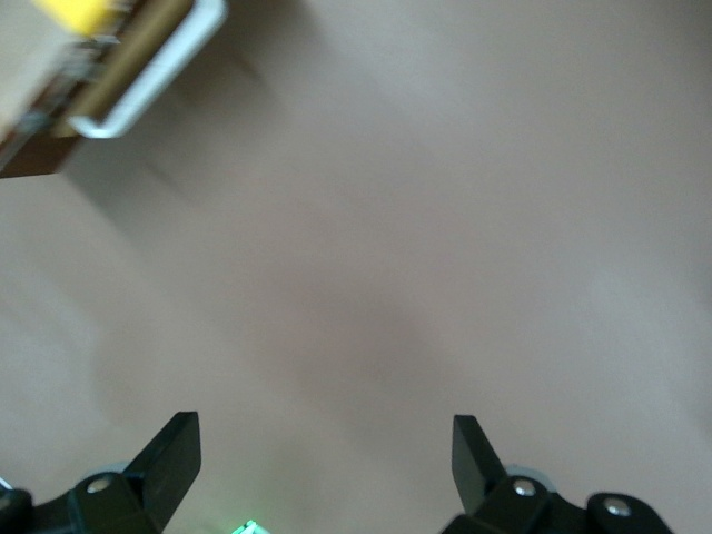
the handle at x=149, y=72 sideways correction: Left by 167 millimeters.
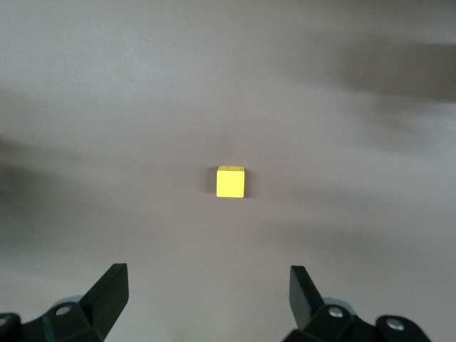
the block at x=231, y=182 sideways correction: Right by 16 millimeters.
